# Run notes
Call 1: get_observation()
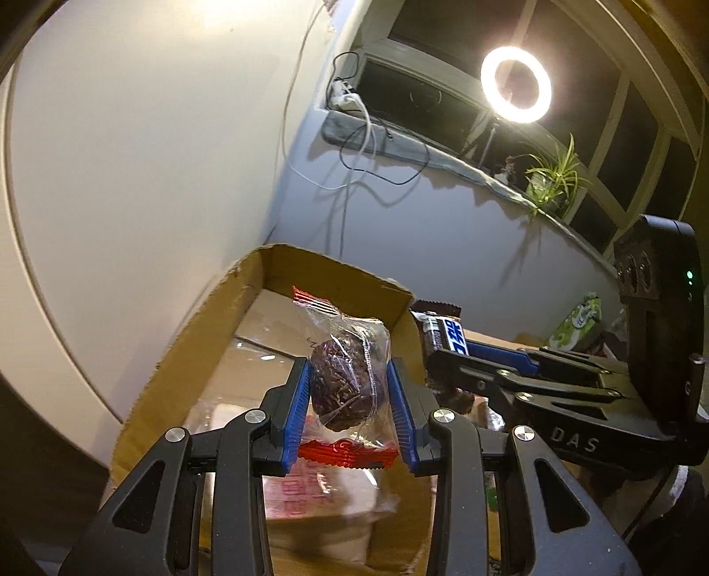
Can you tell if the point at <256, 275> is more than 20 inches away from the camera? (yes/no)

No

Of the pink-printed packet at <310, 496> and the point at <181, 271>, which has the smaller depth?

The pink-printed packet at <310, 496>

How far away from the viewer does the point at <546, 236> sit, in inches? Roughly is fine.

Around 27 inches

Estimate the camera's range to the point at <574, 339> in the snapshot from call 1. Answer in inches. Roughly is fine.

Around 31 inches

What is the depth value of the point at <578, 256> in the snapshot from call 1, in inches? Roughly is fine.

Around 27 inches

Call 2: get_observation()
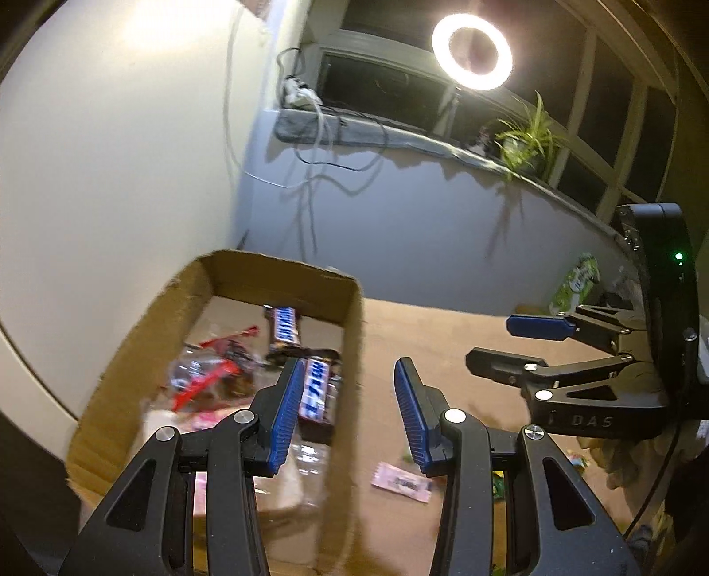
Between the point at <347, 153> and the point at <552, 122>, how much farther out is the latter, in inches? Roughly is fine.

Around 17 inches

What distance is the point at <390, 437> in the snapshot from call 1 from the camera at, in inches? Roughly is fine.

Around 4 inches

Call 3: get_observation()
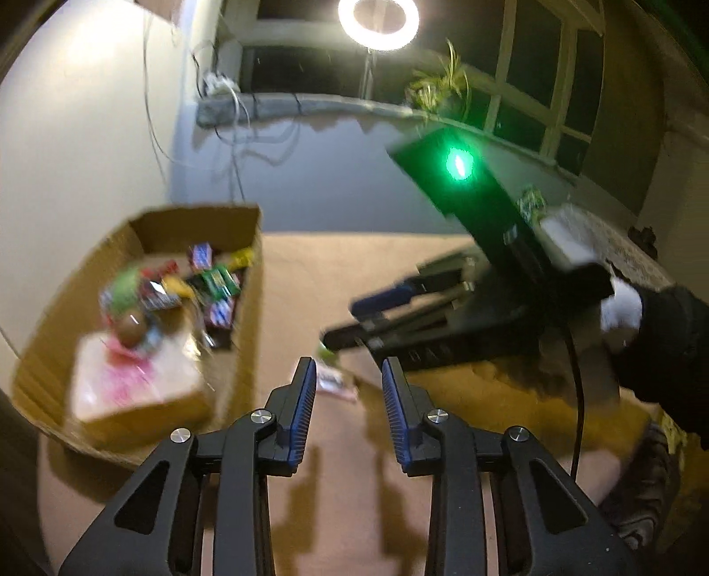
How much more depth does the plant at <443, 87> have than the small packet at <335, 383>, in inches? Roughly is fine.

Around 15 inches

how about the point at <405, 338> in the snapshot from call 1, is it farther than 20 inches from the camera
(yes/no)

No

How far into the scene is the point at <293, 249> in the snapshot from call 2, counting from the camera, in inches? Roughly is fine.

Around 29 inches

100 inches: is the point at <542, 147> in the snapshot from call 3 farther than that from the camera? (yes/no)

No

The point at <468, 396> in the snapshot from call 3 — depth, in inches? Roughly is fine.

Around 8 inches

